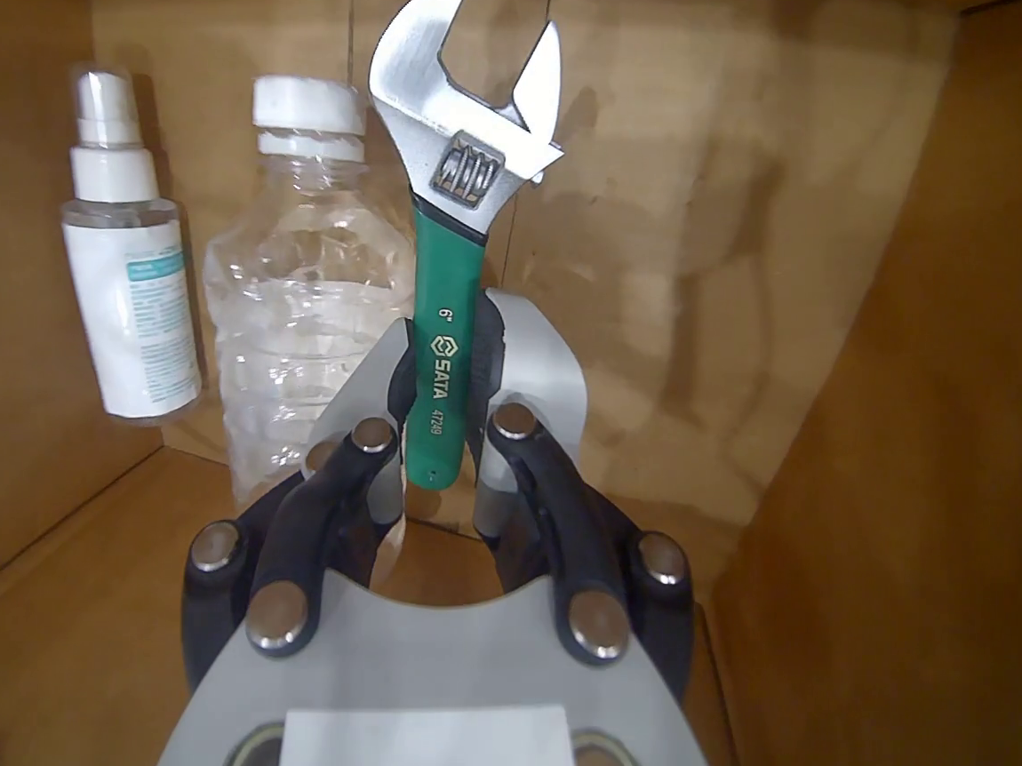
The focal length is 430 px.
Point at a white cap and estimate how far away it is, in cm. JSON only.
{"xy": [323, 112], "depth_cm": 12.4}
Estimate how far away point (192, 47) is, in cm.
14.4
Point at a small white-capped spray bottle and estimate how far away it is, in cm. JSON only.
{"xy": [122, 233], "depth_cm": 15.2}
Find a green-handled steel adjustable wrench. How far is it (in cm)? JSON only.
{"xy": [466, 151], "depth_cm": 9.8}
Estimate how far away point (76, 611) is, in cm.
15.1
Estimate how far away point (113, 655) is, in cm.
14.0
